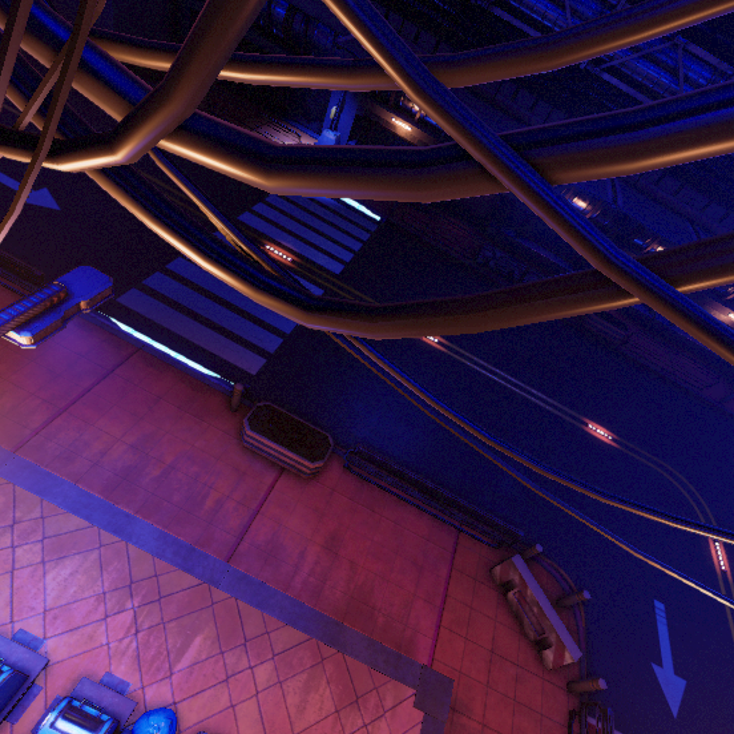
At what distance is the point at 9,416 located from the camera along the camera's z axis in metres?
9.65

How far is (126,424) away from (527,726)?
11.4m

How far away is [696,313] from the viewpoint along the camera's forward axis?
1426mm

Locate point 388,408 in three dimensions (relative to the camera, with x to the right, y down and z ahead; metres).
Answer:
(0.74, 1.36, 13.69)

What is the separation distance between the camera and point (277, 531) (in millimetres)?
9974

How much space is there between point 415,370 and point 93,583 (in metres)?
10.6

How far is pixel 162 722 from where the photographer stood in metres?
7.07

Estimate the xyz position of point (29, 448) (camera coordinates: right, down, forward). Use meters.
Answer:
(-7.15, 1.75, 9.38)

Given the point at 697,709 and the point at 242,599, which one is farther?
the point at 697,709

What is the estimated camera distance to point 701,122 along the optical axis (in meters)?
1.18

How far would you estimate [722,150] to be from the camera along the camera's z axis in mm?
1217

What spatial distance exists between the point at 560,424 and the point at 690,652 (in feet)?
25.0

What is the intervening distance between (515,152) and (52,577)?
1034 centimetres

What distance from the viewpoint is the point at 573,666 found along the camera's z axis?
33.7 ft

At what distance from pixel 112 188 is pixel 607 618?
14.7m

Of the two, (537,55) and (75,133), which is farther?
(75,133)

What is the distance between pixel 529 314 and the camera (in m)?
1.96

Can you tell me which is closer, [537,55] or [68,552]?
[537,55]

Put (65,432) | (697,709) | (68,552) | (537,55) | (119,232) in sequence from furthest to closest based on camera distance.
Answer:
(119,232), (697,709), (65,432), (68,552), (537,55)

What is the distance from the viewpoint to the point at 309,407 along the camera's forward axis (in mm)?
12681

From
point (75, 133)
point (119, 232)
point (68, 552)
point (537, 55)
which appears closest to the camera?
point (537, 55)

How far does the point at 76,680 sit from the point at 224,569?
2.75 m

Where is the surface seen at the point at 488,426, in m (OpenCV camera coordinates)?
(4.30, 2.08, 14.74)
